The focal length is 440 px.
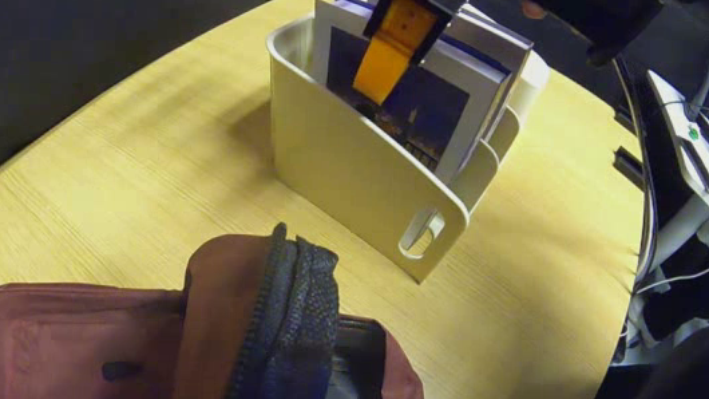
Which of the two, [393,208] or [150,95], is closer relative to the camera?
[393,208]

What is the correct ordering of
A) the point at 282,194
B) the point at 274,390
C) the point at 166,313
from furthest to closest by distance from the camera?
1. the point at 282,194
2. the point at 166,313
3. the point at 274,390

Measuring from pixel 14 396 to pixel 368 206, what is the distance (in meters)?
0.370

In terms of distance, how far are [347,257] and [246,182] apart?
15.4cm

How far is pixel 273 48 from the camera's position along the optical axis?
36.5 cm

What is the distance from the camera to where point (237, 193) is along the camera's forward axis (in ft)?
1.571

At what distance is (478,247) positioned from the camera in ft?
1.679

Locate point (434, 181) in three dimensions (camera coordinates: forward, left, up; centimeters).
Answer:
(34.2, -6.5, 1.7)

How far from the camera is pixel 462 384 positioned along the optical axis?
406mm

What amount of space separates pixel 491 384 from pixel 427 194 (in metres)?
0.245

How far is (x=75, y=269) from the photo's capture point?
37.6cm

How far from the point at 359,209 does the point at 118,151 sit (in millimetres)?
312

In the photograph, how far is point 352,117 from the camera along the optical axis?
35.0cm

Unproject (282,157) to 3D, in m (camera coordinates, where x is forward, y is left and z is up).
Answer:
(0.468, 0.077, 0.052)

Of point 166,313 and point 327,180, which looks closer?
point 166,313

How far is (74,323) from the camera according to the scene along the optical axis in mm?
260

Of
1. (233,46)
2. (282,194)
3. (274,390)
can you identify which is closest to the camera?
(274,390)

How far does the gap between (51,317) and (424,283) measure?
372 millimetres

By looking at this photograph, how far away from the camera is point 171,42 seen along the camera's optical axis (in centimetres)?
57.9

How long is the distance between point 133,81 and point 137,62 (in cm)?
4.0

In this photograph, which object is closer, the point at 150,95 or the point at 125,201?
the point at 125,201

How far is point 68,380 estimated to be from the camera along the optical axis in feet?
0.768

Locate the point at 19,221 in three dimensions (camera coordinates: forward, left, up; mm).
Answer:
(390, 389, -20)
